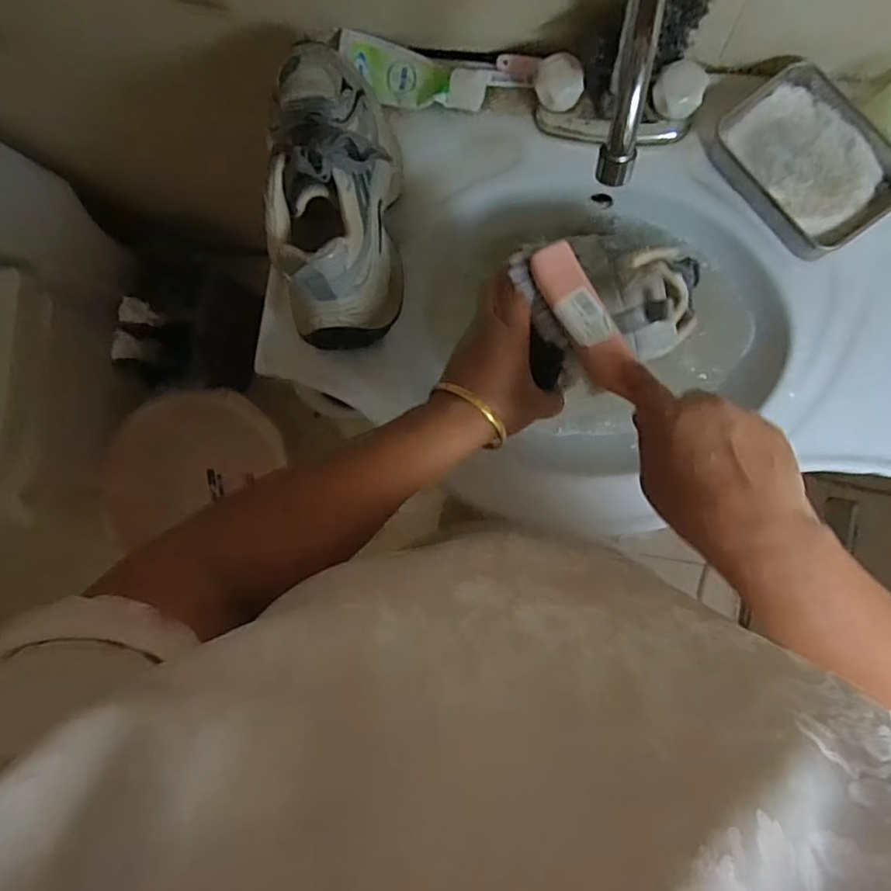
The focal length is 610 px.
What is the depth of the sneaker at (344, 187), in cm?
51.3
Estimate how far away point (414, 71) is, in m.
0.552
